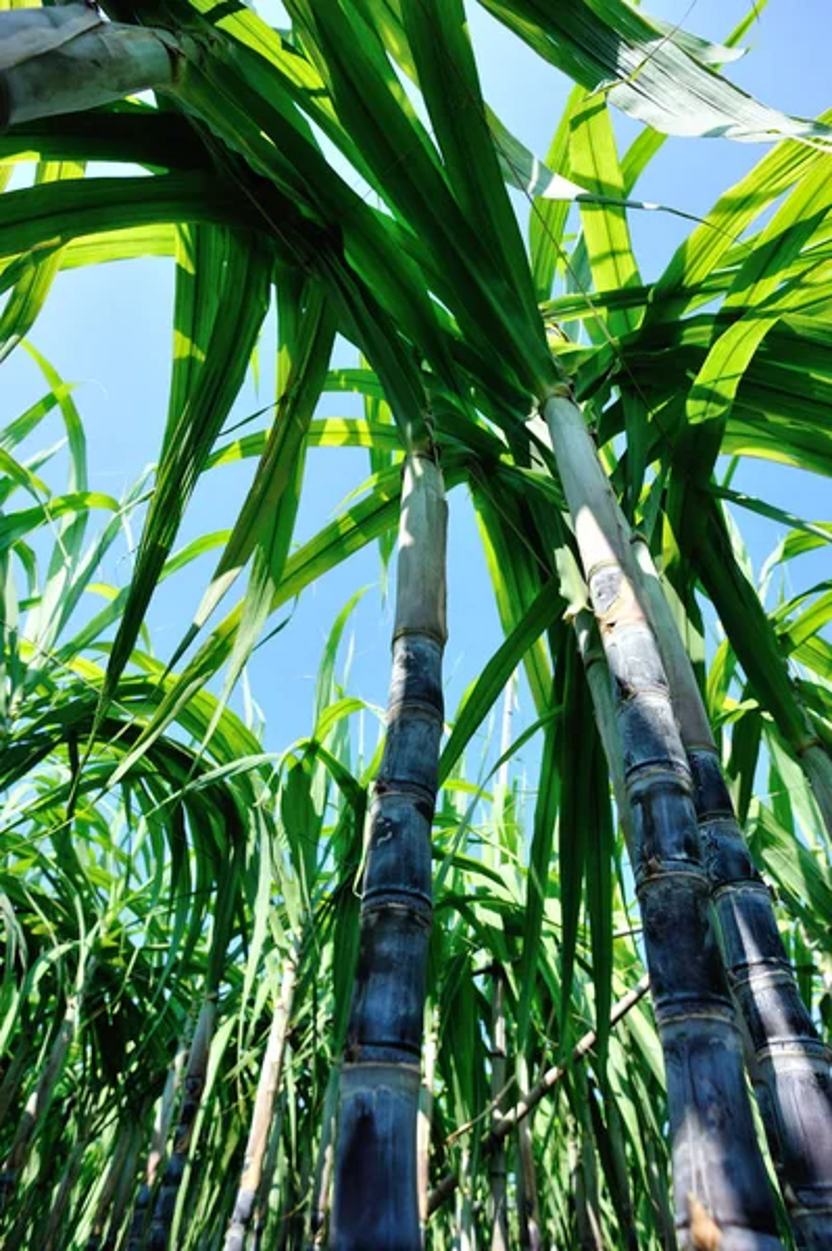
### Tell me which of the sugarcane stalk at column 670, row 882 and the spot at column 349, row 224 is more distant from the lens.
The spot at column 349, row 224

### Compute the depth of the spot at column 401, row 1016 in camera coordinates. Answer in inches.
About 22.2in

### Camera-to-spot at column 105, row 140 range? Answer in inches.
About 31.9in

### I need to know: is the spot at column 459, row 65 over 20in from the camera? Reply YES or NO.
YES

